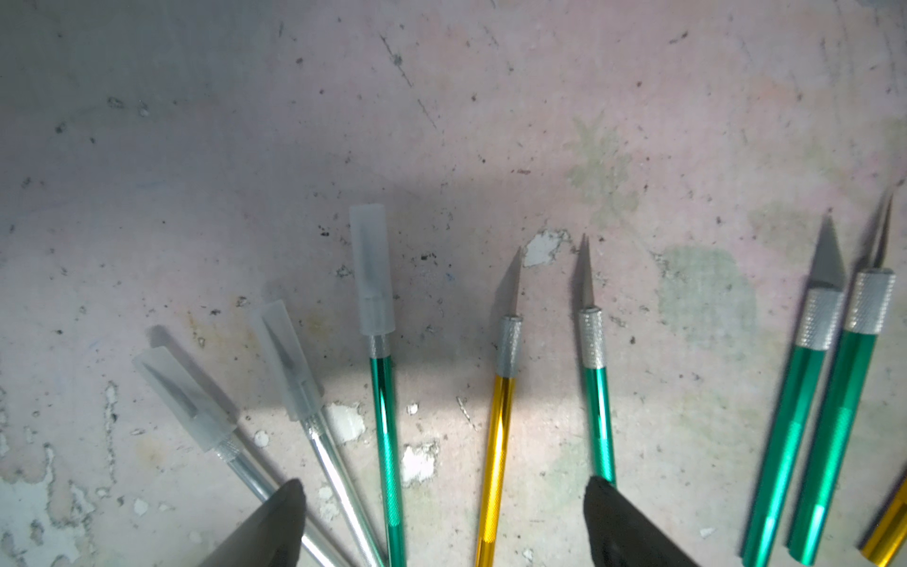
TCP vertical move in camera frame for the protective cap at x=272, y=325 = up
the translucent whitish plastic cap at x=196, y=410 sideways distance from gripper (m; count right as positive) = -0.089
remaining stroke from the jaw tips to the translucent whitish plastic cap at x=196, y=410 (m) = 0.024
the protective cap at x=272, y=325 left/right of gripper = left
the translucent whitish plastic cap at x=196, y=410 up/down from approach axis (gripper frame) (m; use signs: + is down) = -0.004
the protective cap at x=272, y=325 along-axis offset from the jaw tips (m) = 0.033
